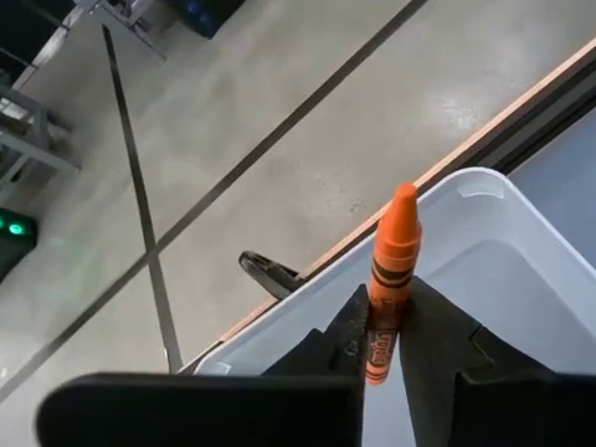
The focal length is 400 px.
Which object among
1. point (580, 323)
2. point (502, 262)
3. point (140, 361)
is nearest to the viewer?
point (580, 323)

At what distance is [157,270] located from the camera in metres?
1.851

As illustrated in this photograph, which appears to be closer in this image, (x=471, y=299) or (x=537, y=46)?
(x=471, y=299)

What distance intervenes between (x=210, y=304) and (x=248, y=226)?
0.334m

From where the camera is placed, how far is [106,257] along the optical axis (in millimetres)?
2153

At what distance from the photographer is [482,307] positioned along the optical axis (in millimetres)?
206

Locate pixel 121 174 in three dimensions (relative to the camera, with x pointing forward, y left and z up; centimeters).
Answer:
(239.8, 101.4, 28.1)

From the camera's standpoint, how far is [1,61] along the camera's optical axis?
368.7 centimetres

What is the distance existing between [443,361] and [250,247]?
4.956 feet

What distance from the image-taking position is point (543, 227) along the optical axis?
0.148m

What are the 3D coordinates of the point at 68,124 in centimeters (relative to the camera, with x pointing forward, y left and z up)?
(317.7, 172.7, 74.6)

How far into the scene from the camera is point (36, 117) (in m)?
2.958

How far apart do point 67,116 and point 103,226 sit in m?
1.483

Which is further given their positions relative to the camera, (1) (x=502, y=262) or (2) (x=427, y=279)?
(2) (x=427, y=279)

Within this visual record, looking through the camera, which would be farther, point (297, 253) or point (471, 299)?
point (297, 253)

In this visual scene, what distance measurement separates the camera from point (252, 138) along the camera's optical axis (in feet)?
5.898

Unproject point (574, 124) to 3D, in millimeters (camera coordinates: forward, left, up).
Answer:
(213, -155, 56)

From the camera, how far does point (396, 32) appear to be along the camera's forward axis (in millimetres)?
1532

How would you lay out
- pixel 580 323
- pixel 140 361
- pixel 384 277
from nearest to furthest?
1. pixel 384 277
2. pixel 580 323
3. pixel 140 361

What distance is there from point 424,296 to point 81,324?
2.308m

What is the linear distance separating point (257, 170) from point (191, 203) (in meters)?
0.391

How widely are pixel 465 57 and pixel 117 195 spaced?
1913mm

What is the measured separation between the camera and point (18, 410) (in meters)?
2.097
